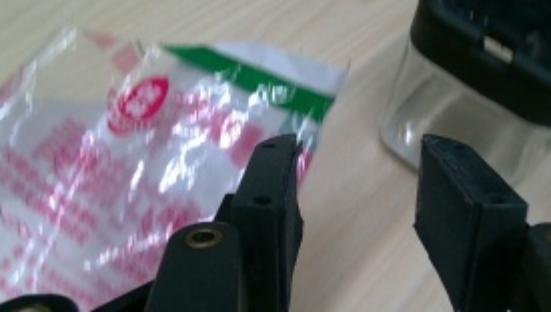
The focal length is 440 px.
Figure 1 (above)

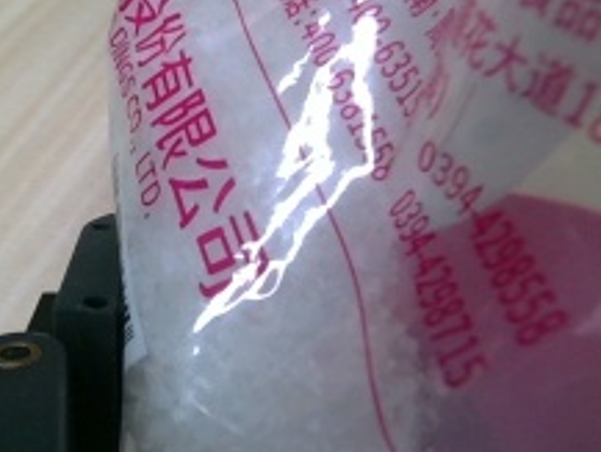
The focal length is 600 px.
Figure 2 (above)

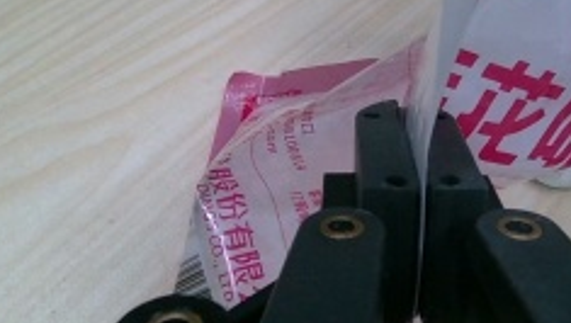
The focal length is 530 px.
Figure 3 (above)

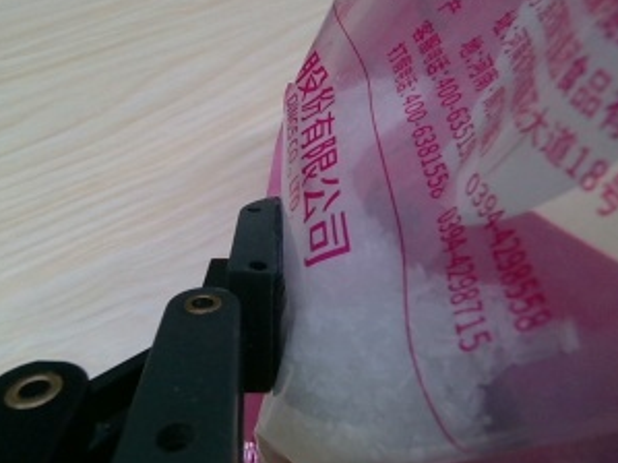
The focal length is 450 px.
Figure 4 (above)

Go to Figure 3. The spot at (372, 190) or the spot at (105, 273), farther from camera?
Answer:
The spot at (105, 273).
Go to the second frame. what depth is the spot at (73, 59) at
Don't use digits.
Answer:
Eighteen centimetres.
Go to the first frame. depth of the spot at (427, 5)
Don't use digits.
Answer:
Fifteen centimetres.
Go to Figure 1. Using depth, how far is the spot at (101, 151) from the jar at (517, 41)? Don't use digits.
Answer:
Fifteen centimetres.
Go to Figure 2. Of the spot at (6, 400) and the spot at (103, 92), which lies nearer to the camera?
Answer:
The spot at (6, 400).
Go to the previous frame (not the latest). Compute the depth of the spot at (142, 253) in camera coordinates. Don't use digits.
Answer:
Nineteen centimetres.
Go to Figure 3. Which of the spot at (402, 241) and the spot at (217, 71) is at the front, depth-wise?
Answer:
The spot at (402, 241).
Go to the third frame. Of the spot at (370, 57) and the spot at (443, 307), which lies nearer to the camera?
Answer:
The spot at (443, 307).
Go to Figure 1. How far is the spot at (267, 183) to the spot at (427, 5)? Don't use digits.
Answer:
Ten centimetres.
